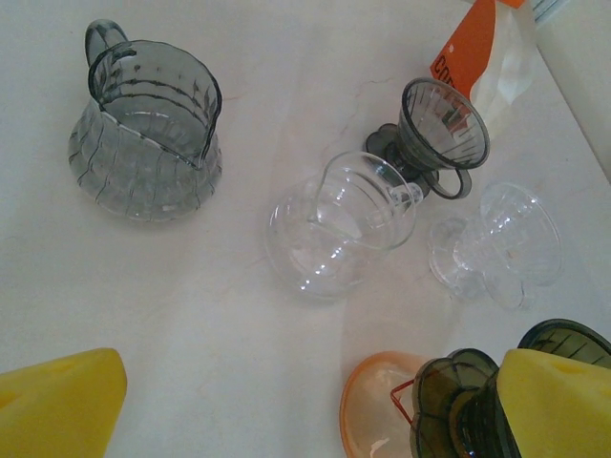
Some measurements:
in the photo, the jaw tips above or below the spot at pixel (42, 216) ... below
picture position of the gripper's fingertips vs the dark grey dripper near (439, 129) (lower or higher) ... lower
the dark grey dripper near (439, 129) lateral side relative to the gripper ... right
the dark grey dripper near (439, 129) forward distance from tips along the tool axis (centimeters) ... 35
